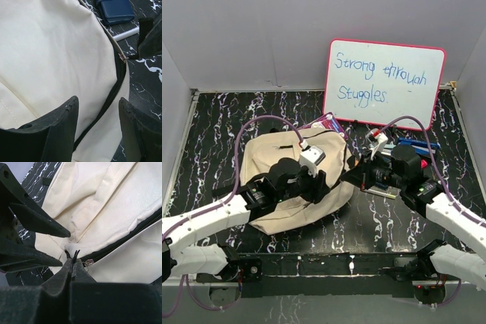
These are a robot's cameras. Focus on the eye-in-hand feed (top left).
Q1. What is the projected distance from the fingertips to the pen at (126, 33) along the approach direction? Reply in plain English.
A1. 0.212 m forward.

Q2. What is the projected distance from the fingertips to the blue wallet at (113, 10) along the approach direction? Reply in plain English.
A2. 0.236 m forward.

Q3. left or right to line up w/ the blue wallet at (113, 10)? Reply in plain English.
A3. The answer is right.

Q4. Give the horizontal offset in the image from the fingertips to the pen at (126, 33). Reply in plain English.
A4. I'd say 0.062 m right.

